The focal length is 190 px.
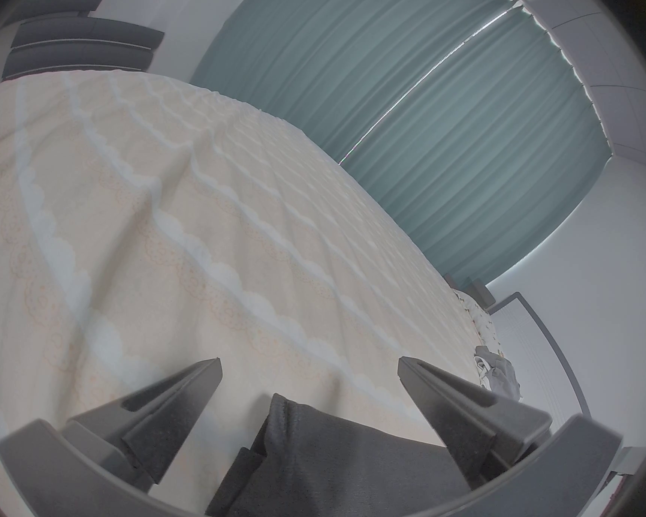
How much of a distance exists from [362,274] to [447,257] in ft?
5.20

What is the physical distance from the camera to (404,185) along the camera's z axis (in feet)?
4.37

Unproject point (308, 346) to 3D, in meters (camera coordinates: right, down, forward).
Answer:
(-0.010, 0.063, 0.131)

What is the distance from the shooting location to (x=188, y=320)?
0.278ft

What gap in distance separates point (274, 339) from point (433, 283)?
78.1 cm

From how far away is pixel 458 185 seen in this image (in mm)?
1250

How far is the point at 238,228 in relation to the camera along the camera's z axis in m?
0.15

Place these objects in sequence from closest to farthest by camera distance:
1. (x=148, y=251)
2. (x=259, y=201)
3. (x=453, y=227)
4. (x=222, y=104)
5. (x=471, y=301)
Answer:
(x=148, y=251), (x=259, y=201), (x=222, y=104), (x=471, y=301), (x=453, y=227)

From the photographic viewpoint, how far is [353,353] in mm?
160

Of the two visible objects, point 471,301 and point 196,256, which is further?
point 471,301

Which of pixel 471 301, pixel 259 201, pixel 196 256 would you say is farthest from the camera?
pixel 471 301

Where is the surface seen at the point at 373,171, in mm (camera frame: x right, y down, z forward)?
(367, -630, 1335)

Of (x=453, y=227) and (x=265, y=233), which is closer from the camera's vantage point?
(x=265, y=233)

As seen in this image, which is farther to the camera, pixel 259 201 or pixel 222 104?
pixel 222 104

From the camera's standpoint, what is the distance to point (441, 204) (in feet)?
4.38

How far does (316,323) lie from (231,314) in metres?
0.07

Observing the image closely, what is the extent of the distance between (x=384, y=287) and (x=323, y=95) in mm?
1480

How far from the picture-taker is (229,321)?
10.2 centimetres

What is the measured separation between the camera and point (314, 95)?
116.3 cm

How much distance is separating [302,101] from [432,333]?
1592mm

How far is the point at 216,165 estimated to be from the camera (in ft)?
0.64

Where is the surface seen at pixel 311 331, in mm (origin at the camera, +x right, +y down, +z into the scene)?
(-8, 56, 143)

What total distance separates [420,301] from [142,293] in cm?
48.6
